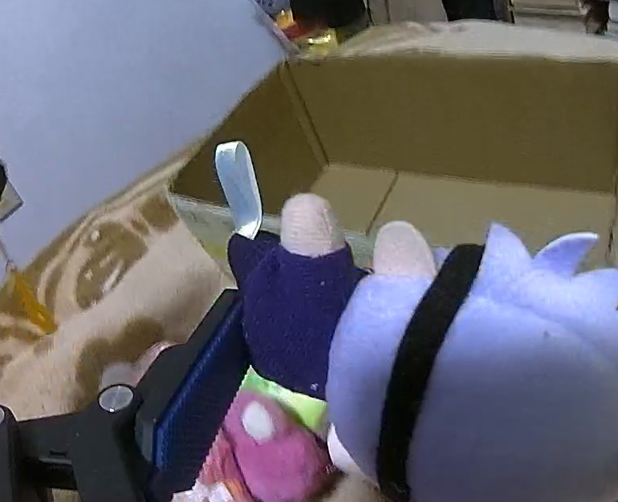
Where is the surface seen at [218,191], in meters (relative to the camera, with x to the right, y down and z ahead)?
(-0.061, -0.038, 0.328)

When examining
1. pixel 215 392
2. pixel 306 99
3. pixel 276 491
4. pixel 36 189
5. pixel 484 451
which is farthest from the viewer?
pixel 36 189

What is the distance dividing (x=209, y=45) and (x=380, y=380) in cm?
136.3

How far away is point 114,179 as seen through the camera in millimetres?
1297

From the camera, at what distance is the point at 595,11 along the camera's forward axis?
3.045 ft

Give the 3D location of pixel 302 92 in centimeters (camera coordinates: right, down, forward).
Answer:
(-0.8, -12.0, 36.9)

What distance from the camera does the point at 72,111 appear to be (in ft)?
3.75

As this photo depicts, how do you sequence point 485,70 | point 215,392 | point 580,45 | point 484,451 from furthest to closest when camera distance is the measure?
1. point 580,45
2. point 485,70
3. point 215,392
4. point 484,451

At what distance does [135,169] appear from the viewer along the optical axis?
1324mm

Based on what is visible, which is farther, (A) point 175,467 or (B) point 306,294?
(B) point 306,294

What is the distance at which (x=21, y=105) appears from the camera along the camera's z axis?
3.456 feet

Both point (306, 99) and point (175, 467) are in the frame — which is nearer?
point (175, 467)

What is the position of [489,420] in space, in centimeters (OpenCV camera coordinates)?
(2.8, 2.9, 7.5)

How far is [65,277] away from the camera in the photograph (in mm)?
487

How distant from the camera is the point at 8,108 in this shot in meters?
1.04

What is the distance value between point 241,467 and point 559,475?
196mm

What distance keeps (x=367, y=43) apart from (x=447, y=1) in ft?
2.09

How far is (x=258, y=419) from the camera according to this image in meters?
0.24

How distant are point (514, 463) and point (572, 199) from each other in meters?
0.28

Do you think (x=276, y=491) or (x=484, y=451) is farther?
(x=276, y=491)

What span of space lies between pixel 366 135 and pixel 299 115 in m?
0.06

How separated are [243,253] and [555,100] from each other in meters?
0.23

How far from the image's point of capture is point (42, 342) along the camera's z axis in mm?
412
